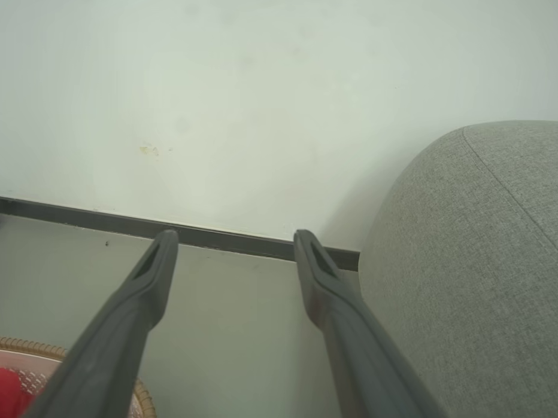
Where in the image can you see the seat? (510, 263)
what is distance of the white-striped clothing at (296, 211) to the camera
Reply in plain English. No white-striped clothing in view, so I can't say.
